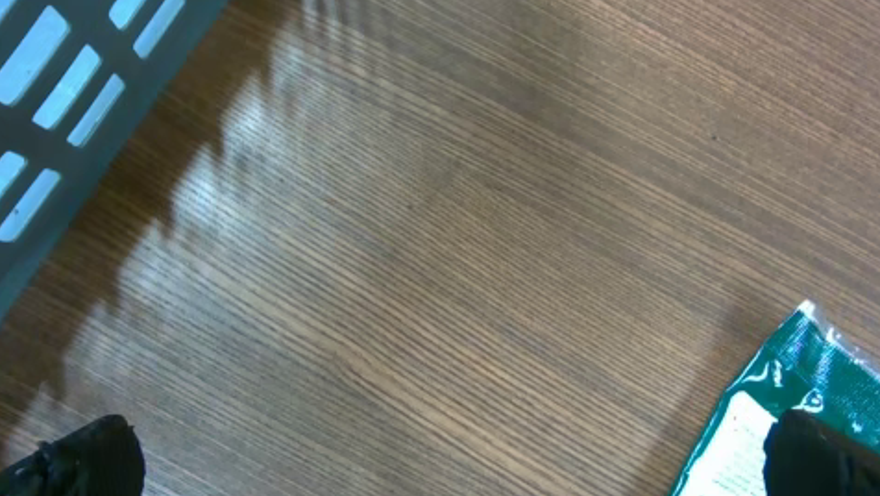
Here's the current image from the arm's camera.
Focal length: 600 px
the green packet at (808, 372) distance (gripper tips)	22 cm
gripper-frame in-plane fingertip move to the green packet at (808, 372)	15 cm right / 9 cm down
